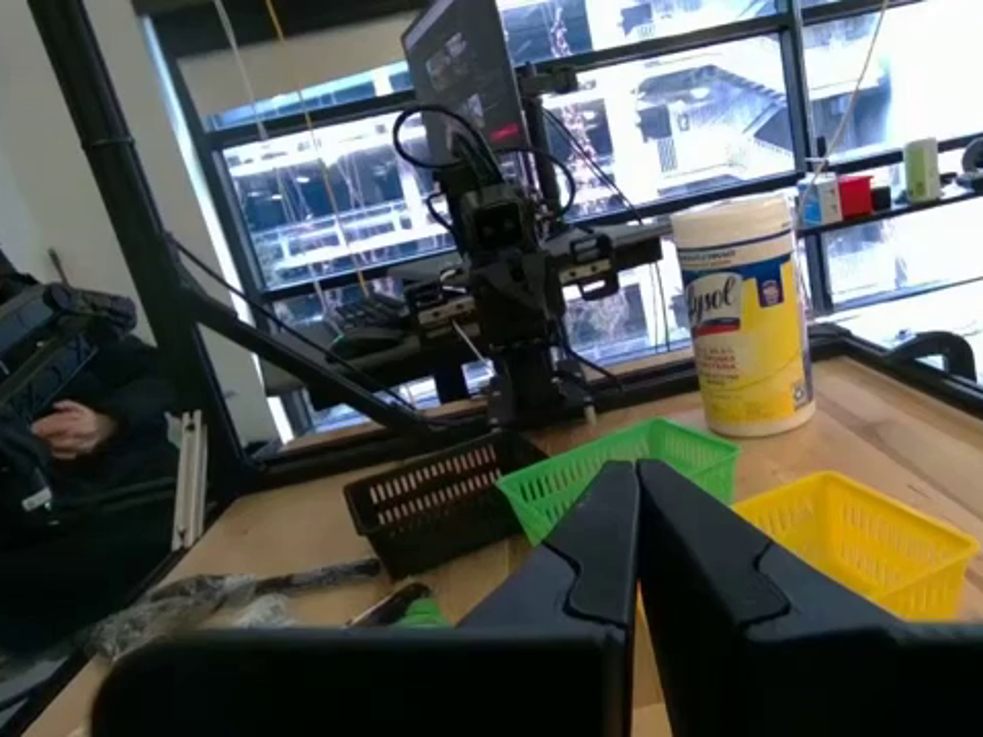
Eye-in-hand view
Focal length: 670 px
Is the yellow basket at pixel [869, 541] at a distance of less than 20 cm from the tips of the gripper fingers? Yes or no? No
fingertips to the black basket at pixel [433, 512], full move in tool frame pls
Answer in a sentence. Seen from the gripper's frame, the fingertips reach the black basket at pixel [433, 512] by moving 12.6 cm left, 22.3 cm down and 34.3 cm forward.
